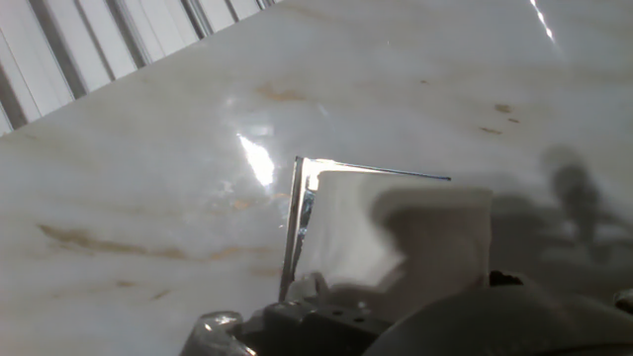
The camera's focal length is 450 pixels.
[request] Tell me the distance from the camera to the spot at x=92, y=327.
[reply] 29 centimetres or so.
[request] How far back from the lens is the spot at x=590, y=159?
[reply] Somewhere near 30 centimetres.
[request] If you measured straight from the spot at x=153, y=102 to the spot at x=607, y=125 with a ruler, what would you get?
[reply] About 30 centimetres.
